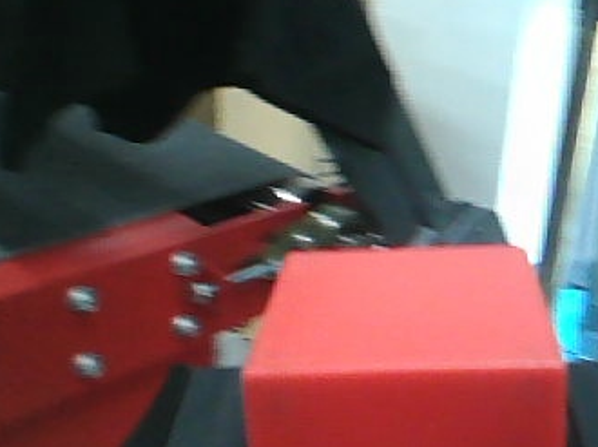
**I'd like the distance from the camera to the small matte red magnetic block located at (410, 437). No need to be exact. Spell it out.**
Nine centimetres.

**Which sits closer to the camera, the spot at pixel (562, 192) or the spot at pixel (2, 342), in this frame?**
The spot at pixel (2, 342).

**How far does the spot at pixel (303, 444) lie from the point of view of this shot? No need to be exact. Spell it out.**
Nine centimetres.

**nearer the camera? the spot at pixel (198, 228) or the spot at pixel (419, 297)**
The spot at pixel (419, 297).

**What's the camera's distance to the spot at pixel (153, 261)? No need to be exact. Spell it out.**
Seventy centimetres.

**How far off is the spot at pixel (481, 67) from whoever took this picture? No need to be exact. Spell it out.**
One hundred forty-six centimetres.

